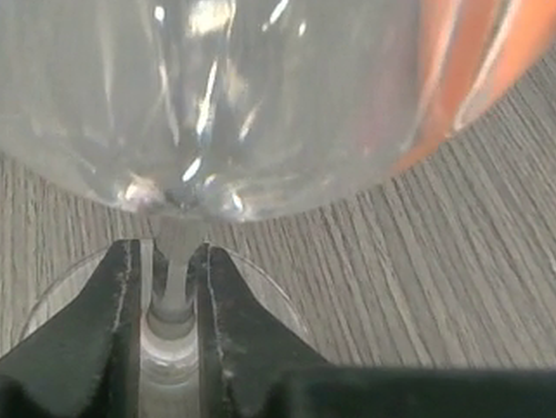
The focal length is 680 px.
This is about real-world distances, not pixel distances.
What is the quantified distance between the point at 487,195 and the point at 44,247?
0.125m

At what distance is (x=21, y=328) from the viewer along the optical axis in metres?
0.154

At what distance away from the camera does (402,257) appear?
0.187 meters

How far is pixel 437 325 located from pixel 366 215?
0.034 meters

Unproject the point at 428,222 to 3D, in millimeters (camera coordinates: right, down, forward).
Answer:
(41, 4, 195)

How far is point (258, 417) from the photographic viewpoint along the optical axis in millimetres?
44

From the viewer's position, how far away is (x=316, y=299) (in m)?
0.174

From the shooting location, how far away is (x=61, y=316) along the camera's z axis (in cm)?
9.7

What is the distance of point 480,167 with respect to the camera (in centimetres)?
21.1

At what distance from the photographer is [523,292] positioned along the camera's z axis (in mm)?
187

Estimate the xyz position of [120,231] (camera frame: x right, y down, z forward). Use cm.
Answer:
(-4.1, 0.6, 17.5)

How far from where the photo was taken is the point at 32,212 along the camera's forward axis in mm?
173

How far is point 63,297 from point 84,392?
9.8cm

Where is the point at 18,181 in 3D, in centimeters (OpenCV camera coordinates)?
(-7.1, -0.7, 17.8)

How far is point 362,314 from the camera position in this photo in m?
0.174
